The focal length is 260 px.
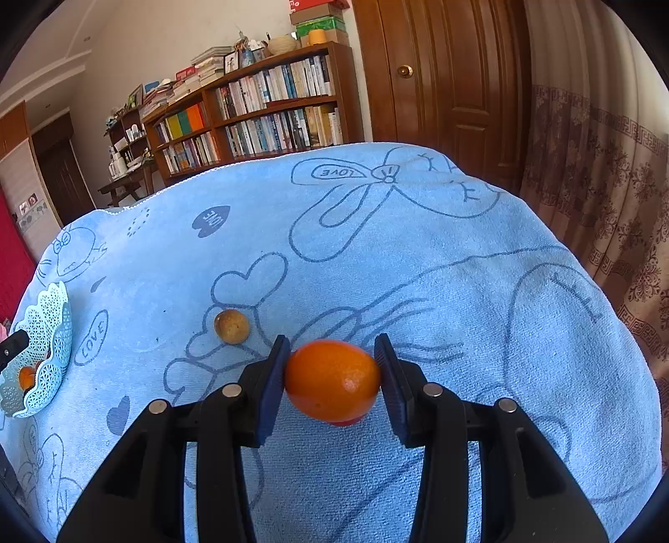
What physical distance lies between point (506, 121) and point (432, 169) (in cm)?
103.7

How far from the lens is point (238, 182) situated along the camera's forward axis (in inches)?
15.60

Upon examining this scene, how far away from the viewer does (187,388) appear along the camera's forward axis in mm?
153

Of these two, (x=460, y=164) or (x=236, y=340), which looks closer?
(x=236, y=340)

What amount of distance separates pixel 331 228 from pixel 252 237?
9.0 cm

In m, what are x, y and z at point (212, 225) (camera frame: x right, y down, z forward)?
(-0.163, -0.067, 0.319)

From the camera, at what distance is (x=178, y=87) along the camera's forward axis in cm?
108.3

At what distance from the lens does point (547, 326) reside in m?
0.126

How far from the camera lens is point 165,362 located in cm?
17.1

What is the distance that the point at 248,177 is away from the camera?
40.0cm

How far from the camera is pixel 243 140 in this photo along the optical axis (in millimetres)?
1308

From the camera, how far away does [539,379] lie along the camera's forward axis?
108 mm

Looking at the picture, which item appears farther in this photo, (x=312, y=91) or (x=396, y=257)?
(x=312, y=91)

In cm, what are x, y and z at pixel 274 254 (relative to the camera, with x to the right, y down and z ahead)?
(-5.6, -2.1, 24.5)

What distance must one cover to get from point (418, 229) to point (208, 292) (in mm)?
212

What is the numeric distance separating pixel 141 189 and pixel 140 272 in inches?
123.28

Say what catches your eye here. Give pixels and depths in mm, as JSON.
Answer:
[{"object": "tan round fruit", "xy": [232, 326], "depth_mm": 169}, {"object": "blue towel", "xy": [418, 272], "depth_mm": 202}, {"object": "smooth orange kumquat", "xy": [332, 380], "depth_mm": 94}]
